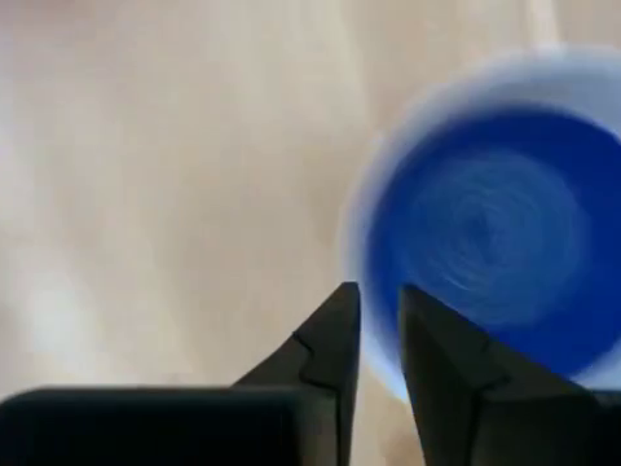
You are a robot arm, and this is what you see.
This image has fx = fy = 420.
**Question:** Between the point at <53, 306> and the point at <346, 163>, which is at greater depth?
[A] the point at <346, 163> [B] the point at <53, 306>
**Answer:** [B] the point at <53, 306>

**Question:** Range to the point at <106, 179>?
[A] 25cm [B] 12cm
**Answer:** [A] 25cm

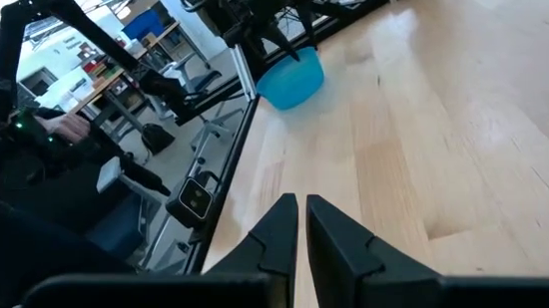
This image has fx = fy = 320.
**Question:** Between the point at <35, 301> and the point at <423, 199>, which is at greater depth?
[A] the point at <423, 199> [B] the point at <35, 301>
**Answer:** [A] the point at <423, 199>

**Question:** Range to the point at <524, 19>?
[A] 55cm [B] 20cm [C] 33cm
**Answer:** [C] 33cm

